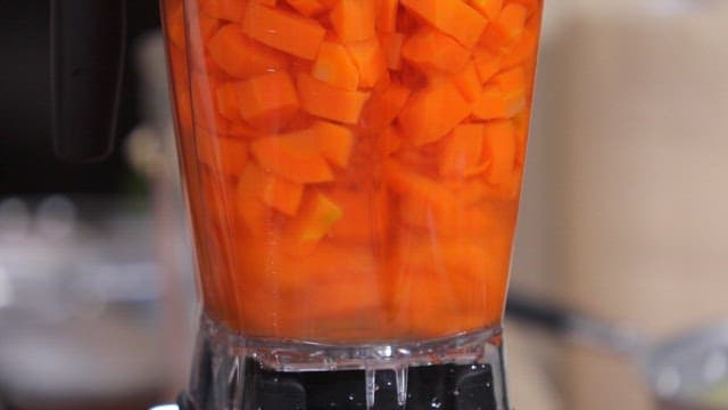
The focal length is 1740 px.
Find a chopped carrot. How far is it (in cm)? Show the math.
Location: (291, 158)
Edges: (250, 142), (332, 175)
Size in pixels = √((332 - 250)² + (175 - 142)²) = 88 px
Real size ≈ 2.7 cm
Depth = focal length × real size / size in pixels = 1740 × 2.7 / 88 = 53.4 cm
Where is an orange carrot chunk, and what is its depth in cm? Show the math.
Location: (242, 54)
Edges: (209, 41), (284, 68)
Size in pixels = √((284 - 209)² + (68 - 41)²) = 80 px
Real size ≈ 2.5 cm
Depth = focal length × real size / size in pixels = 1740 × 2.5 / 80 = 54.4 cm
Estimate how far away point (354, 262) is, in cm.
54.2
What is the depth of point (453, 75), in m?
0.533
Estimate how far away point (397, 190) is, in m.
0.539
